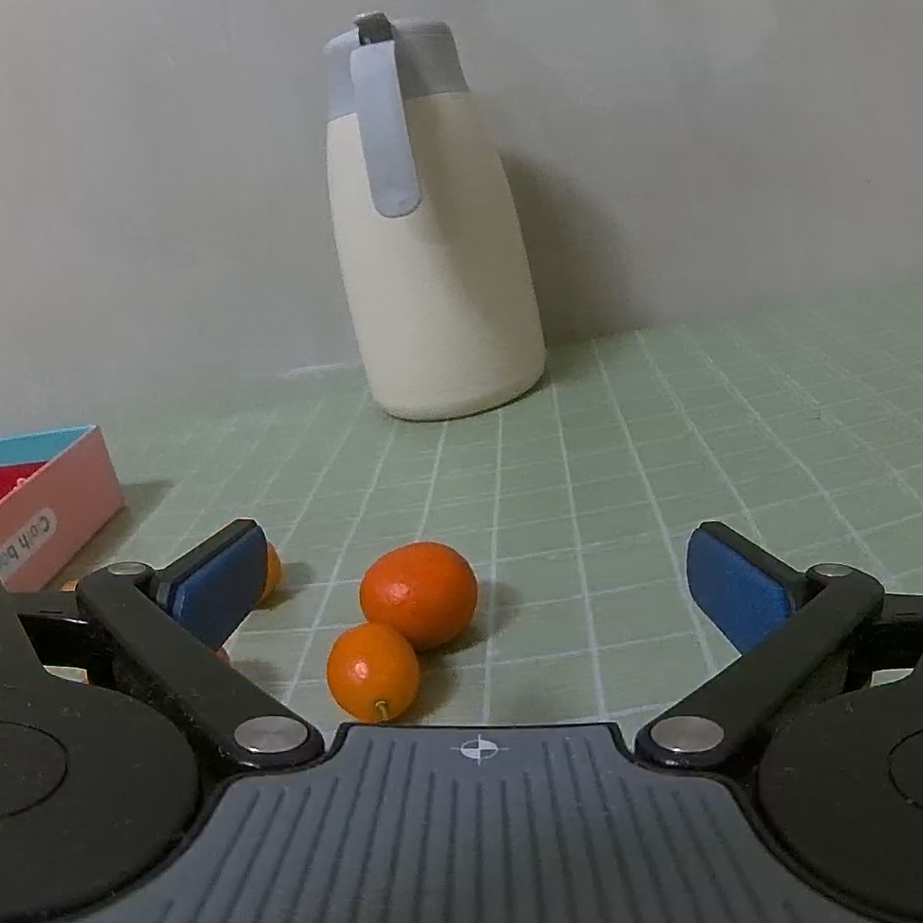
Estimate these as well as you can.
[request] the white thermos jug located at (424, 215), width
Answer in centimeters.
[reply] 11.7 cm
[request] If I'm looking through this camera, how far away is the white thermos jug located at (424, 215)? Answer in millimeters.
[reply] 425 mm
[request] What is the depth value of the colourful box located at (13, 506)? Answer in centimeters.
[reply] 31.6 cm
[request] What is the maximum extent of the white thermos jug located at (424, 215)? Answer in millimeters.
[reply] 262 mm
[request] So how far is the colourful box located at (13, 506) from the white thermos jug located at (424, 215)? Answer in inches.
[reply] 11.5 in
